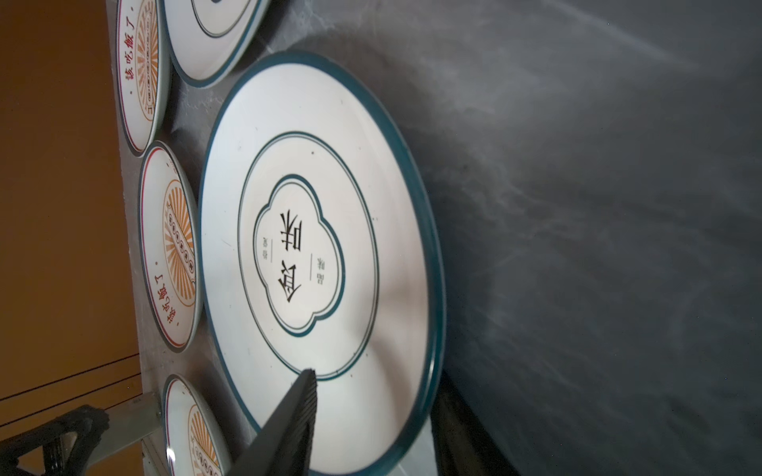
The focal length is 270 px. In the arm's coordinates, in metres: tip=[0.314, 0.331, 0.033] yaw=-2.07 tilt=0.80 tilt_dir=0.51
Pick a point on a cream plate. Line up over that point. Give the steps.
Cream plate: pixel (321, 261)
Going straight down, the gripper lands at: (383, 372)
Offset right in the picture ≈ -0.038 m
Offset up in the picture ≈ 0.035 m
Picture right, in the arm's axes = (cos(yaw), sin(yaw)) = (cos(-2.07), sin(-2.07)) = (-0.479, -0.878)
Picture up, in the arm's axes = (-sin(yaw), cos(yaw)) = (0.878, -0.479)
Move = offset right · picture right + offset up · picture up = -0.038 · (-0.479, -0.878) + 0.035 · (0.878, -0.479) = (0.049, 0.017) m
Target = tip + move = (0.314, 0.331) + (0.049, 0.017) = (0.363, 0.348) m
Length of the move = √(0.049² + 0.017²) = 0.052 m
Lined up already (within 0.02 m)? 0.052 ≥ 0.02, so no
